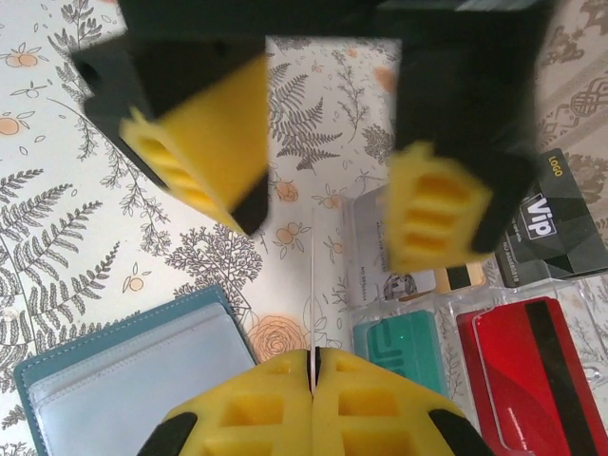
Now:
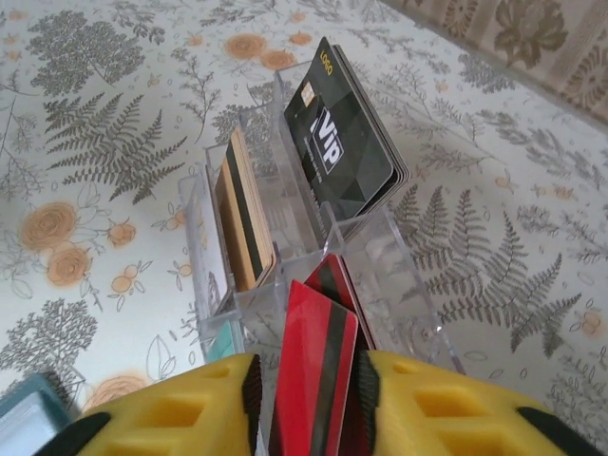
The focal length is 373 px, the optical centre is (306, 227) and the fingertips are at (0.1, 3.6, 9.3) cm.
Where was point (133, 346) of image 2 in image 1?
[292, 294]
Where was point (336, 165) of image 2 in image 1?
[544, 238]
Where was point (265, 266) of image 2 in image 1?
[474, 283]
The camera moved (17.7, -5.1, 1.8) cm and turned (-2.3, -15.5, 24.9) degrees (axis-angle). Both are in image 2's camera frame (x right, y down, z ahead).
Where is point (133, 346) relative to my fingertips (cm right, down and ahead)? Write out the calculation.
In image 1: (292, 294)
Lens distortion: small
With the camera's turn undone = (292, 294) rotated by (2.3, 15.5, -24.9) degrees = (419, 259)
Disparity in x = 419 - 133 = 286 px
Pixels from centre = 419 - 306 = 113 px
Depth = (focal length * move right - pixels from centre * move ahead) / disparity = (373 * 17.7 - 113 * 1.8) / 286 = (6602.1 - 203.4) / 286 = 6398.7 / 286 = 22.4 cm
Right of the camera = (x - centre x) * depth / focal length = (133 - 306) * 22.4 / 373 = -10.4 cm
Down from the camera = (y - centre y) * depth / focal length = (346 - 227) * 22.4 / 373 = 7.1 cm
From the fingertips = (right, down, depth) - fingertips = (-10.4, 7.1, 22.4) - (0.1, 3.6, 9.3) = (-10.5, 3.5, 13.1) cm
Is that point where the fingertips would close? no
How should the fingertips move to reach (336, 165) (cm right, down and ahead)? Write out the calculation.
In image 1: (544, 238)
Lens distortion: small
With the camera's turn undone = (544, 238) rotated by (2.3, 15.5, -24.9) degrees = (692, 71)
Disparity in x = 692 - 336 = 356 px
Pixels from centre = 692 - 306 = 386 px
Depth = (focal length * move right - pixels from centre * move ahead) / disparity = (373 * 17.7 - 386 * 1.8) / 356 = (6602.1 - 694.8) / 356 = 5907.3 / 356 = 16.6 cm
Right of the camera = (x - centre x) * depth / focal length = (336 - 306) * 16.6 / 373 = 1.3 cm
Down from the camera = (y - centre y) * depth / focal length = (165 - 227) * 16.6 / 373 = -2.8 cm
From the fingertips = (right, down, depth) - fingertips = (1.3, -2.8, 16.6) - (0.1, 3.6, 9.3) = (1.2, -6.4, 7.3) cm
Is that point where the fingertips would close? no
